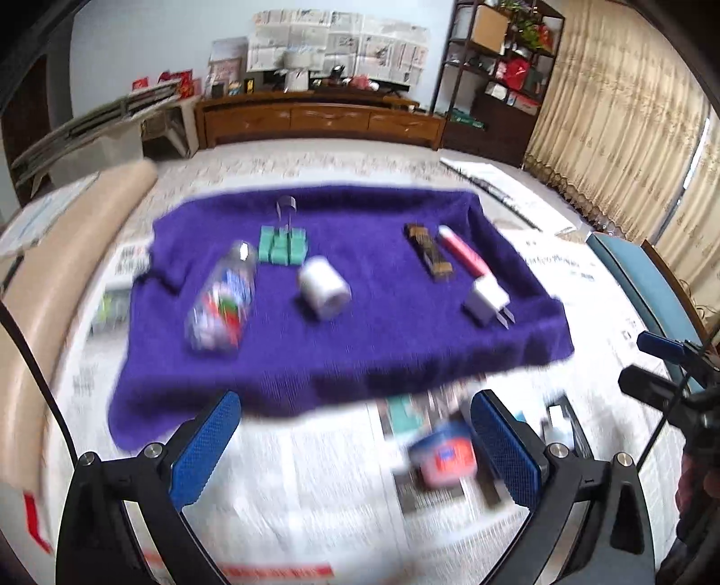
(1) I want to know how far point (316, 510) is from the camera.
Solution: 123 millimetres
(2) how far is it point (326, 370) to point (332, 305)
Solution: 65 millimetres
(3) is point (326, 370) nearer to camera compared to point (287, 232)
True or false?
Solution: true
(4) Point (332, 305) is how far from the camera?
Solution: 196 millimetres
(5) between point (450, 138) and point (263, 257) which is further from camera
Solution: point (450, 138)
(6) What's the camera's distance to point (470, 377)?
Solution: 181 millimetres
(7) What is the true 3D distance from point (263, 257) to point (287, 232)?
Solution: 29 millimetres
